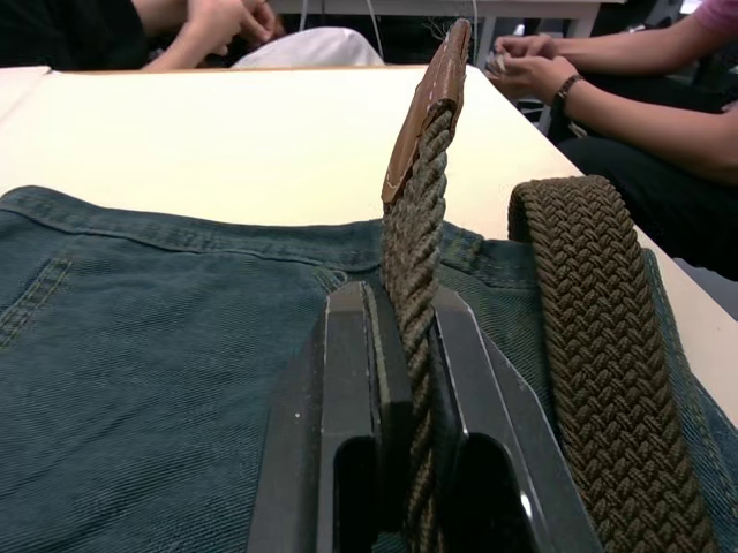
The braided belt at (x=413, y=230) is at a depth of 0.075 metres.
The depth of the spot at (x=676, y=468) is 0.103 metres.
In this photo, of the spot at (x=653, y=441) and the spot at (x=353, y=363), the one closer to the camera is the spot at (x=353, y=363).
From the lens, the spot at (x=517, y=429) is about 0.057 metres away.
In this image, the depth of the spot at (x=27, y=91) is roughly 0.366 metres.
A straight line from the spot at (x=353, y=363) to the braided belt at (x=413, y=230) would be 0.025 metres long.
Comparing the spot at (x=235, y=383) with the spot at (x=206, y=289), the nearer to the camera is the spot at (x=235, y=383).
